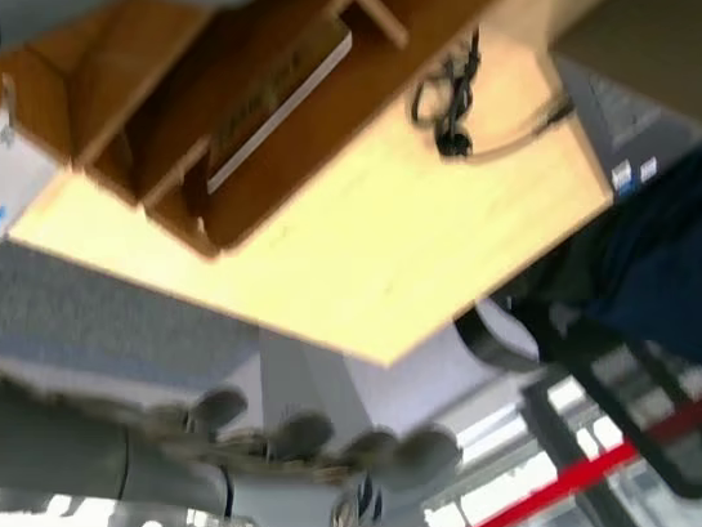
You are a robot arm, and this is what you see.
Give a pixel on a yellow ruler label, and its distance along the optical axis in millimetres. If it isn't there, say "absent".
absent
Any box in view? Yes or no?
yes
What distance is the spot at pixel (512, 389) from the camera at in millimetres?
Approximately 2908 mm.
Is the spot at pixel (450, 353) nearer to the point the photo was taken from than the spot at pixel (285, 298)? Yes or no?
no
